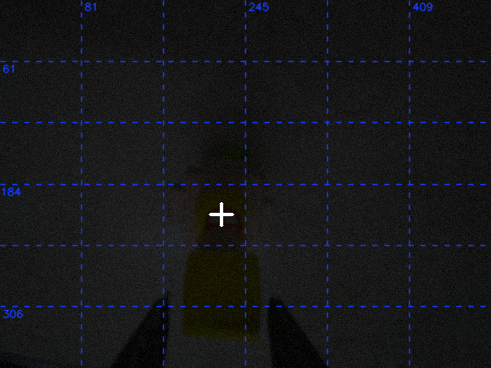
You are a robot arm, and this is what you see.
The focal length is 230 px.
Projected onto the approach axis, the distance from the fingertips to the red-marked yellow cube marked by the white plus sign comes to 5 centimeters.
